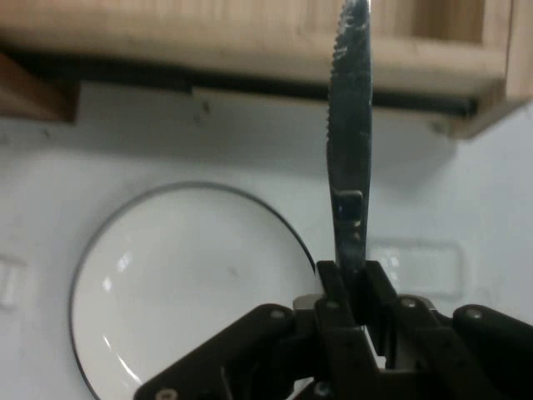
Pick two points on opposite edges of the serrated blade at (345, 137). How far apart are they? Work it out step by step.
Physical span: about 1.4 cm
Edge pixels: (328, 137), (371, 137)
Apparent span = 371 - 328 = 43 px
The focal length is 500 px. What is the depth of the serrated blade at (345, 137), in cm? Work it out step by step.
Depth = focal length * physical span / apparent span = 500 * 1.4 / 43 = 16.3 cm
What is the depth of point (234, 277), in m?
0.374
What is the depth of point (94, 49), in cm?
30.9
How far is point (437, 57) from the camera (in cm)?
27.6
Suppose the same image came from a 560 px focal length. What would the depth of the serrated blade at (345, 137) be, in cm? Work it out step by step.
Depth = focal length * physical span / apparent span = 560 * 1.4 / 43 = 18.2 cm
